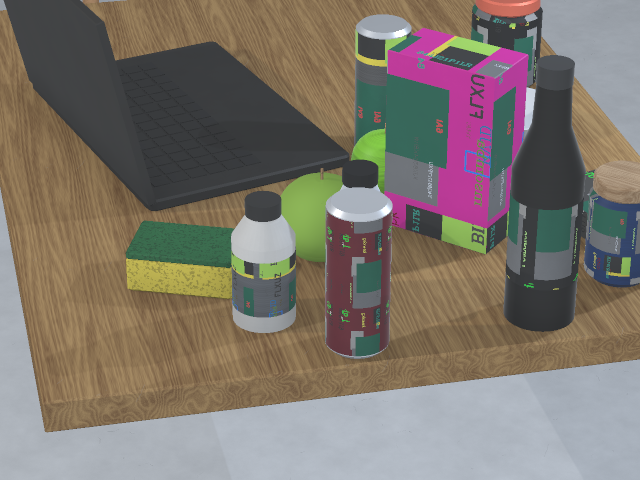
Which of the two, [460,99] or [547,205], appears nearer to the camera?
[547,205]

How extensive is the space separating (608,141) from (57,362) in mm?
645

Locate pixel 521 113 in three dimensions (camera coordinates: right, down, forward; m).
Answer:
(0.178, -0.111, 1.732)

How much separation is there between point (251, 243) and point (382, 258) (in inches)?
4.45

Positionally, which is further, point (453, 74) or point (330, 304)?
point (453, 74)

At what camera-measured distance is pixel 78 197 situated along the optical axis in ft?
6.045

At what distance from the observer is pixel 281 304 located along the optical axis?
1.626 meters

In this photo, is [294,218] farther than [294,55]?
No

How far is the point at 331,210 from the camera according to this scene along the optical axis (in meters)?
1.545

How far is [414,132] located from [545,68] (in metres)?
0.221

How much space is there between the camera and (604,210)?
1667mm

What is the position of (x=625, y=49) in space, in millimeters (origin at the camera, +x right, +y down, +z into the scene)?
(620, -387, 3991)

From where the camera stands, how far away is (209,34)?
7.155ft

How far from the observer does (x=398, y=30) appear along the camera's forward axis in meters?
1.852

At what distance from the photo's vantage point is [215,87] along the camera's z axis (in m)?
2.030

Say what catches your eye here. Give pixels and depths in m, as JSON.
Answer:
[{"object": "bottle", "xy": [263, 266], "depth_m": 1.603}, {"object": "can", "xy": [358, 272], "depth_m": 1.556}]

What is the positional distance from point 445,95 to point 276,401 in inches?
12.35

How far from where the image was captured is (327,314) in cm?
159.3
